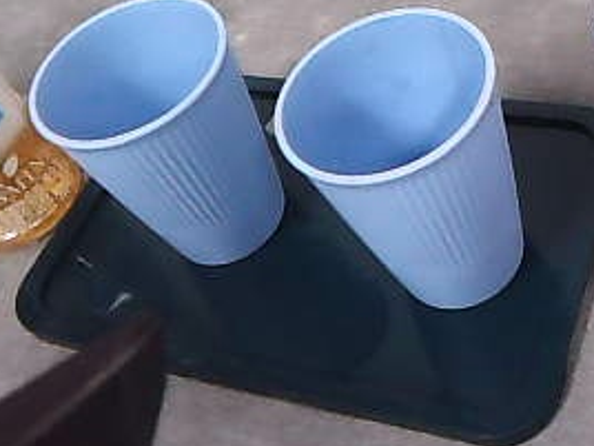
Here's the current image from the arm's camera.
<question>The spot at pixel (x=439, y=41) is how far from the camera?
A. 24.3cm
B. 36.9cm</question>
<answer>B</answer>
<question>The spot at pixel (x=475, y=154) to the spot at pixel (x=167, y=407), how far?
A. 36.9cm
B. 18.3cm</question>
<answer>B</answer>
<question>Give me the depth of the spot at pixel (x=499, y=444).
A. 19.0cm
B. 37.5cm</question>
<answer>B</answer>
<question>What's the camera's distance to the spot at pixel (x=116, y=41)?
A. 43.3cm
B. 29.9cm
C. 62.7cm
D. 90.6cm</question>
<answer>A</answer>
<question>depth of the spot at pixel (x=222, y=112)
A. 40.3cm
B. 88.4cm
C. 194.0cm</question>
<answer>A</answer>
<question>Can you tell how far the spot at pixel (x=475, y=154) is from the camera?
A. 33.7cm
B. 16.9cm</question>
<answer>A</answer>
<question>Work out how far the spot at pixel (x=216, y=360) is from the camera's viewpoint.
A. 75.8cm
B. 44.0cm</question>
<answer>B</answer>
